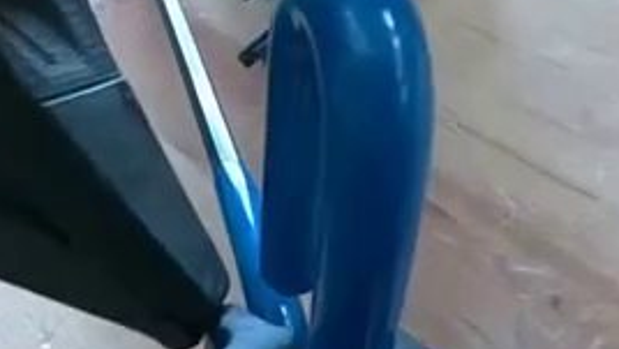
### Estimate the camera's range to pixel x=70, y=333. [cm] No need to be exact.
Depth: 17cm.

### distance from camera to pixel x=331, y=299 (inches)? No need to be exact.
3in or so.

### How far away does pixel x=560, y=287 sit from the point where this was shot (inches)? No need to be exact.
That's 5in.

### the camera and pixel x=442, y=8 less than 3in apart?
no

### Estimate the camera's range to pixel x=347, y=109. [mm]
I'd say 65mm.

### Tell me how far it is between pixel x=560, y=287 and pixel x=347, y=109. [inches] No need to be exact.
Around 3in, point to point.

